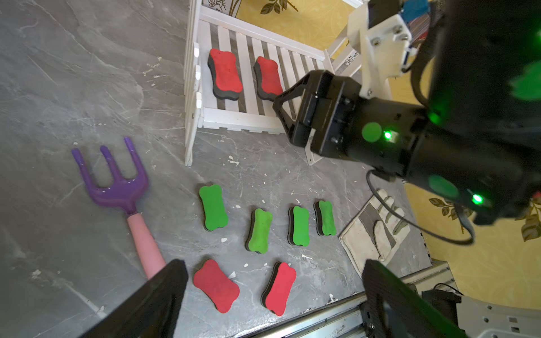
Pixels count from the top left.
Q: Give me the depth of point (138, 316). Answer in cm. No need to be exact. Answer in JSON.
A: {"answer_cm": 7}
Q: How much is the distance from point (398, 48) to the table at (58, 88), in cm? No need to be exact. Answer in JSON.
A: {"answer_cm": 47}
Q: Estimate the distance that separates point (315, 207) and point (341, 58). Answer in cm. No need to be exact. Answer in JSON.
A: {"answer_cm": 31}
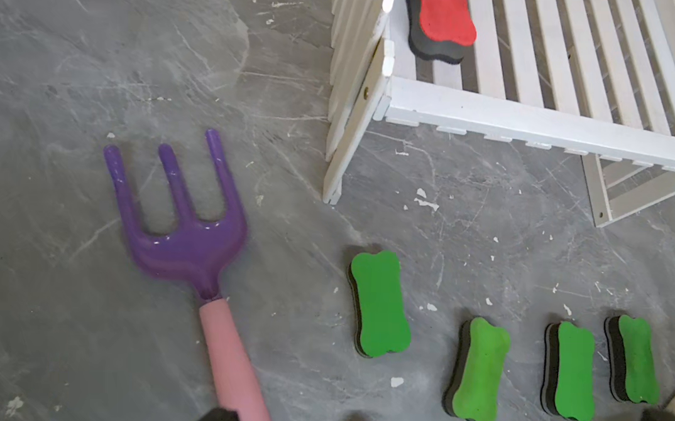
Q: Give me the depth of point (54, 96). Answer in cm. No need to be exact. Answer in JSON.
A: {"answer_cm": 35}
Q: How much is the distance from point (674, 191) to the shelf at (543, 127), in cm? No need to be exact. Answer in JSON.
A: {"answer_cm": 18}
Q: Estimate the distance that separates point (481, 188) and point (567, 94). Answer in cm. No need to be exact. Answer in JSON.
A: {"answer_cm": 13}
